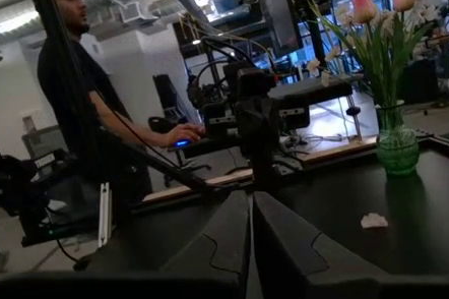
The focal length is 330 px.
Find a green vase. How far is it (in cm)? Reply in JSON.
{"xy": [396, 147], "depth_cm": 59.9}
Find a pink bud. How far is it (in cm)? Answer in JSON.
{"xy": [365, 9], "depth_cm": 54.2}
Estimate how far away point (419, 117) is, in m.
3.895
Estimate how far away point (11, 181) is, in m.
0.802
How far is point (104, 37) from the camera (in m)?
5.528
